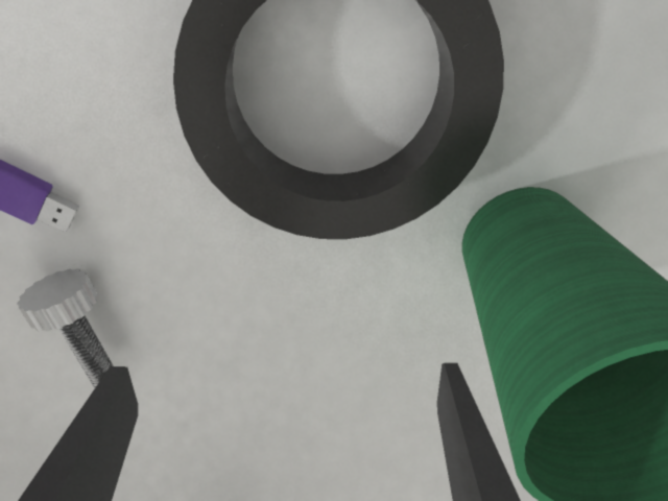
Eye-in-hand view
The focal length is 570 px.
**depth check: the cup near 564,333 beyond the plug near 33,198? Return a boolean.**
False

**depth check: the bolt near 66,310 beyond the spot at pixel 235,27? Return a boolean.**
True

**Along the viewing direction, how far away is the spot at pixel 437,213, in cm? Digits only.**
24.1

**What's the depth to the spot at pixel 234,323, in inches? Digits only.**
10.5

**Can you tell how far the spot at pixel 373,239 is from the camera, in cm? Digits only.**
24.6

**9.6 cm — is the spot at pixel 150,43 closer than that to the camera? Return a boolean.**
False

